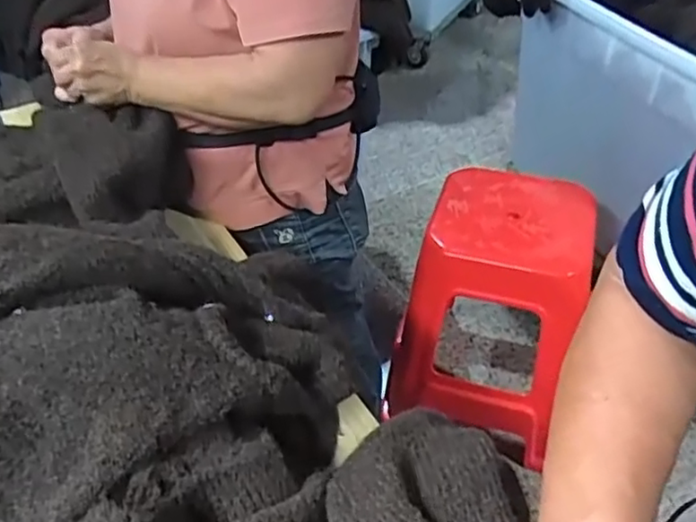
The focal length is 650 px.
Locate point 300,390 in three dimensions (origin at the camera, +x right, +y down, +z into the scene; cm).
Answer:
(-4.1, 11.2, 56.2)

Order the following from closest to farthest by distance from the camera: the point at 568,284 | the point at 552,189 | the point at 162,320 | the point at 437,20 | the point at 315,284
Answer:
the point at 162,320 < the point at 315,284 < the point at 568,284 < the point at 552,189 < the point at 437,20

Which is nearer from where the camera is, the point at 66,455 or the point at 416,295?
the point at 66,455

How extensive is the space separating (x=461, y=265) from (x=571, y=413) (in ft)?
2.81

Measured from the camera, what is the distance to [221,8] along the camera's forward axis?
68.6 cm

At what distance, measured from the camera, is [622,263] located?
36.2 cm

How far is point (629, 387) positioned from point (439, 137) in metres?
2.15

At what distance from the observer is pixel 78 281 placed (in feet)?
1.75

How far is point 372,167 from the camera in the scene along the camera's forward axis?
7.191ft

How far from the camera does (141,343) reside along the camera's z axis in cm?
51.4

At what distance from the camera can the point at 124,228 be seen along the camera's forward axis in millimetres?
677

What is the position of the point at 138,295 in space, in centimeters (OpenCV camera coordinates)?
(-17.8, 2.9, 55.4)

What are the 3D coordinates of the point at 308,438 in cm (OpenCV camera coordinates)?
(-3.6, 16.0, 58.9)

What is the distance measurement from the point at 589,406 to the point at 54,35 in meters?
0.72

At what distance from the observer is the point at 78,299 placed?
1.753 ft

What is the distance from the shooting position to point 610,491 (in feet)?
1.01

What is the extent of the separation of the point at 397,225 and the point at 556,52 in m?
0.74

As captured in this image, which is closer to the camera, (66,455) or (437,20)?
(66,455)

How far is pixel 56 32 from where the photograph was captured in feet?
2.52

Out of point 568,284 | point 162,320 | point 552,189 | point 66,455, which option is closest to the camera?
point 66,455

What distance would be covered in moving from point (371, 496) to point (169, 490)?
0.14m

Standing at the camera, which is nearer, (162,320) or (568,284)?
(162,320)

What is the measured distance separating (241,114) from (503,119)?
1967 millimetres
